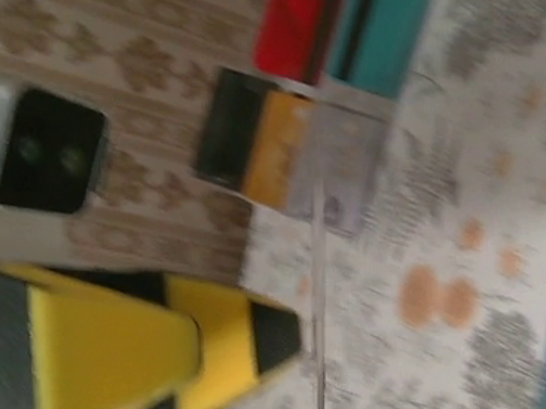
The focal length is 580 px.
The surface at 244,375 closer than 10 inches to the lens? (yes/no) yes
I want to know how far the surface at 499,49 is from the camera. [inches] roughly 13.5 inches
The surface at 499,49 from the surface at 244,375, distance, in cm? roughly 25.1 centimeters
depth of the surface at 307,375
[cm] roughly 47.4 centimeters
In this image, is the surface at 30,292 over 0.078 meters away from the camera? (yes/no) yes
